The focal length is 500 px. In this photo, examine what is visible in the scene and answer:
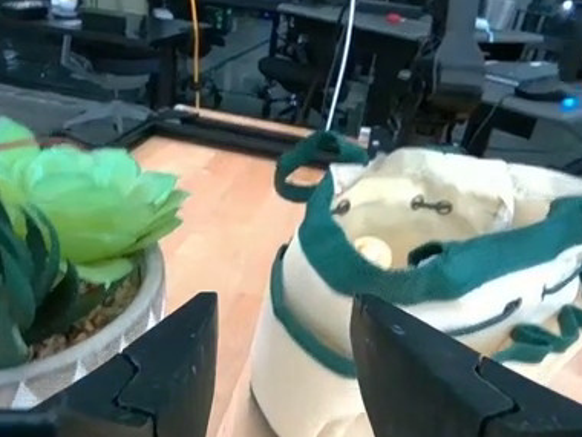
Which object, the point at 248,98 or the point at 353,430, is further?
the point at 248,98

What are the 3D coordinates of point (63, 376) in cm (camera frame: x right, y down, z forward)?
(-6.8, 4.7, 14.1)

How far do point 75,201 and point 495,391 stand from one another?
13.6 centimetres

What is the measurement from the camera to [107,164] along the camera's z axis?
20.0 centimetres

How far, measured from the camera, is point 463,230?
0.315m

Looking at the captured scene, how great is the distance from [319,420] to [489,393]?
0.190m

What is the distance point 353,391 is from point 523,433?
181 millimetres

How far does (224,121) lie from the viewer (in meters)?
0.761

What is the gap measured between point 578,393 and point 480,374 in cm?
35.9

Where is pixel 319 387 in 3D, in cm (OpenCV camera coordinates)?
(1.3, 7.8, 23.0)

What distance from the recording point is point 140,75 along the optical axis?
2.627 m

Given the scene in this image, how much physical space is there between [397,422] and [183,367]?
0.036m

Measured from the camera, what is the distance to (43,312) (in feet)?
0.497

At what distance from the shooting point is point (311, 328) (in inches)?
8.95

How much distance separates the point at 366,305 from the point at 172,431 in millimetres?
46

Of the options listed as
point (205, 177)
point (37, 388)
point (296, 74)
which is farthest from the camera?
point (296, 74)

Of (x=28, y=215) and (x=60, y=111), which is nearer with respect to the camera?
(x=28, y=215)

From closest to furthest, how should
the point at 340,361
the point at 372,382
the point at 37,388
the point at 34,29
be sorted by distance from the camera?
the point at 372,382 → the point at 37,388 → the point at 340,361 → the point at 34,29

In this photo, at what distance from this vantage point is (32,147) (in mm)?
192

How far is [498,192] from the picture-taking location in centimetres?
31.7

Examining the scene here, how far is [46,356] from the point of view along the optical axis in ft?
0.468

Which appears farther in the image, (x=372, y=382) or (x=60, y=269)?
(x=60, y=269)

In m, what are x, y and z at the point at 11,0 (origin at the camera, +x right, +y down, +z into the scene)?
(-1.248, -0.975, 2.093)
